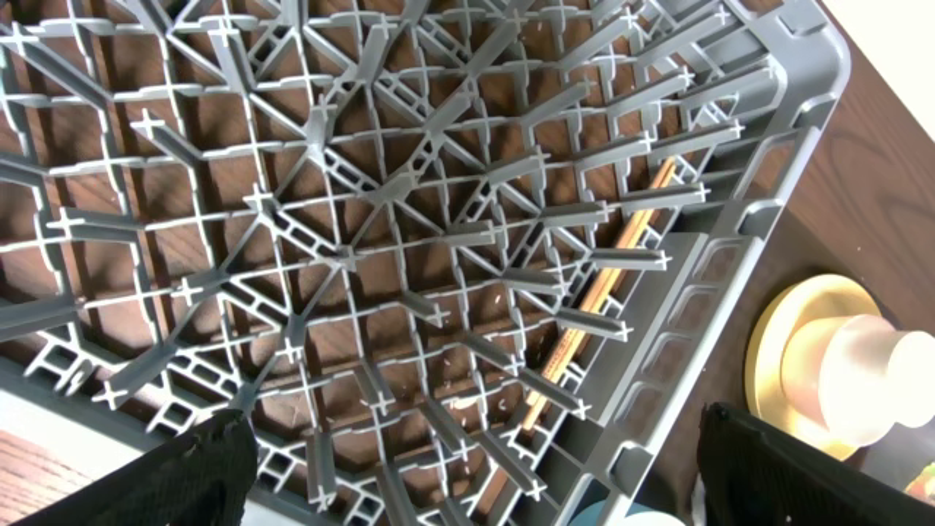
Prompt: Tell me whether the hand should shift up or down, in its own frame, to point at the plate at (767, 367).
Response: down

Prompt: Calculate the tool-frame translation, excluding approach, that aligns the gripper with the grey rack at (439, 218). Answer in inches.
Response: left: 0.8 / down: 1.7

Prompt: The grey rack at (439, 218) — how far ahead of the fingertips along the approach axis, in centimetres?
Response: 23.8

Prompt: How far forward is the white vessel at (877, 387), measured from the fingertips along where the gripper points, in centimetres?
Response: 22.1

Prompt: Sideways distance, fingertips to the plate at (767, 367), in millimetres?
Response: right: 267

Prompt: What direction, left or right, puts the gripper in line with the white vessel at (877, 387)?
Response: right

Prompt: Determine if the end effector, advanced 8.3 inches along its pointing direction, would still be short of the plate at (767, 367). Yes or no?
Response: yes

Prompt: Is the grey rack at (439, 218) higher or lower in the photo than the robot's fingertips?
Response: higher

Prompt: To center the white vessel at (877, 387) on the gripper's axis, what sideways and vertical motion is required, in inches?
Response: right: 12.7 / down: 7.1

